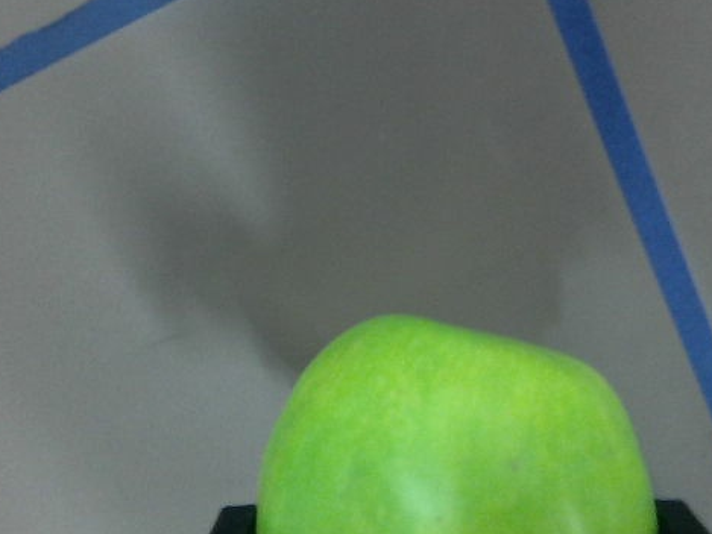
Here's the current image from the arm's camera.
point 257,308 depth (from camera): 8.1 inches
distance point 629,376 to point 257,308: 4.5 inches
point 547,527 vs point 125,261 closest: point 547,527
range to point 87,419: 8.4 inches
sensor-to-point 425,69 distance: 7.5 inches
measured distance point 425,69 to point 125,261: 3.9 inches
